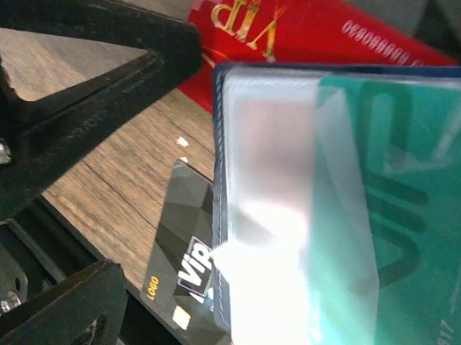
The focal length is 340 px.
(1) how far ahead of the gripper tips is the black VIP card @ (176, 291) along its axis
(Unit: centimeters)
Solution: Something like 4.7 cm.
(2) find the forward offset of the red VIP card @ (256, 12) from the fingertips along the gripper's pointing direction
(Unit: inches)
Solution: Approx. 1.8 in.
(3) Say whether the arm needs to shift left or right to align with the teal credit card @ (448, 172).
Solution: I'd say right.
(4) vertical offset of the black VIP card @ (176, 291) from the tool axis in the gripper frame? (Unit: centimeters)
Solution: Shift 5.4 cm down.
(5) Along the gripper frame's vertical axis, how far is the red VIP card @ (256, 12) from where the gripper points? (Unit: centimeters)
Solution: The gripper should go 6.7 cm up.
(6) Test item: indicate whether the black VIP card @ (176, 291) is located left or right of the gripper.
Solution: Going by the photo, left.
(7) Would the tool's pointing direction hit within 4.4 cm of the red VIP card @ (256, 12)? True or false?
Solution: False.
